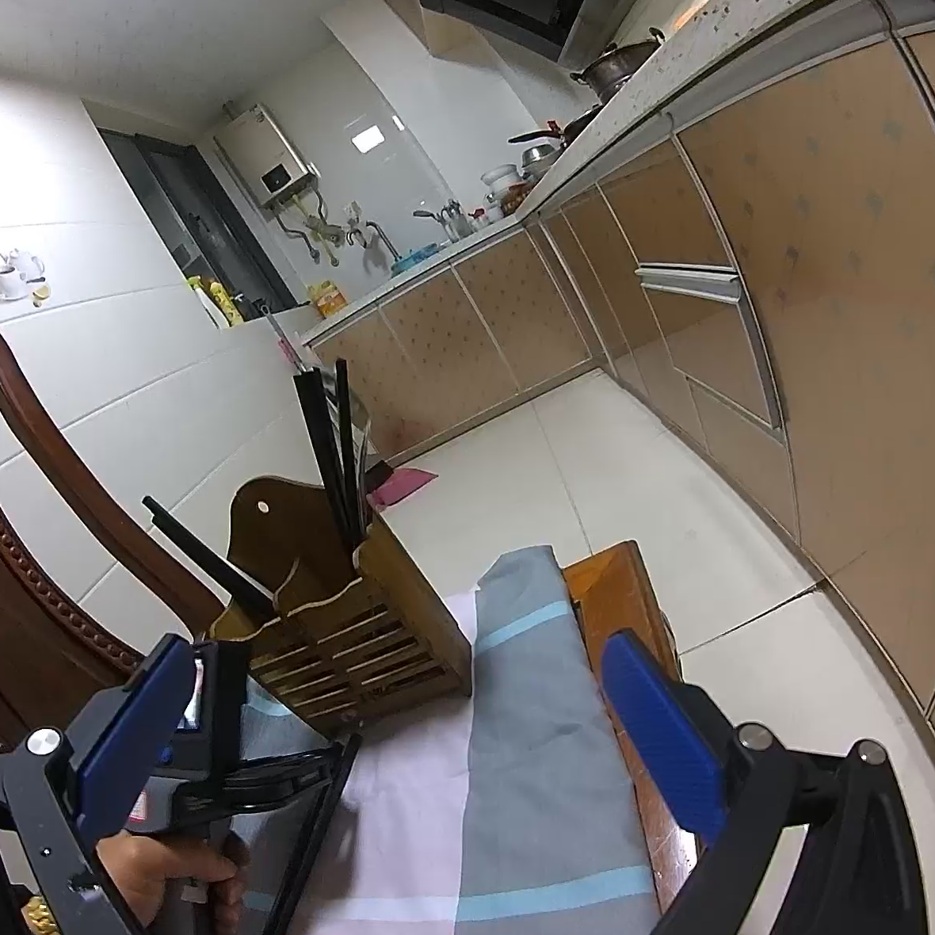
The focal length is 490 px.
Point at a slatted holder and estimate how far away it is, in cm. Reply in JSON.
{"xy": [363, 642], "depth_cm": 31.6}
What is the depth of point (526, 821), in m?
0.213
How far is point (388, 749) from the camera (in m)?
0.326
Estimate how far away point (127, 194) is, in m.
1.307
